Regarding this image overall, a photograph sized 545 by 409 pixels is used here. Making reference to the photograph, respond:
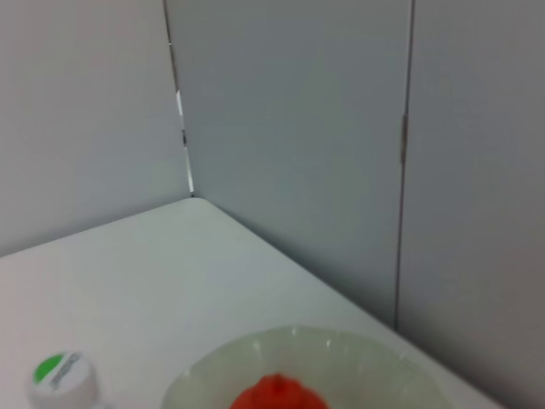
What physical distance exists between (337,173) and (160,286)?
0.780 feet

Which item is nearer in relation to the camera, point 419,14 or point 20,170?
point 419,14

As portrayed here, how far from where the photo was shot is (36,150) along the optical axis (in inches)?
28.02

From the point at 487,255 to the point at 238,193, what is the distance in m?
0.380

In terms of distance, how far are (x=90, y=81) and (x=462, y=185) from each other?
493 mm

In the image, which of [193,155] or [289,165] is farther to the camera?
[193,155]

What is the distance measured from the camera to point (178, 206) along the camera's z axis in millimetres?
798

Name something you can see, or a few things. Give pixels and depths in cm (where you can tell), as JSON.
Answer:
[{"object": "plate", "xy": [340, 363], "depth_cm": 45.3}, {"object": "bottle cap", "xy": [61, 378]}]

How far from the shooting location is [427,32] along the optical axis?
433 millimetres

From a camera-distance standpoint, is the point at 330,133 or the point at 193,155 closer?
the point at 330,133

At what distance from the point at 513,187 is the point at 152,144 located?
1.727 ft

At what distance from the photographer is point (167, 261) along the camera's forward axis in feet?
2.202

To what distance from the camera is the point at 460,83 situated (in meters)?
0.421

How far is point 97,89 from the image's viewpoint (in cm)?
72.5

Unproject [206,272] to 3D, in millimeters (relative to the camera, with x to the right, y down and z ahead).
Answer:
(-77, 79, 645)

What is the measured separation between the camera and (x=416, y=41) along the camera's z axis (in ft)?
1.455

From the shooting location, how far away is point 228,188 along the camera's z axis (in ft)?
2.542

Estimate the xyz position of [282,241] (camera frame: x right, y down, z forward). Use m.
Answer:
(0.013, 0.047, 0.698)
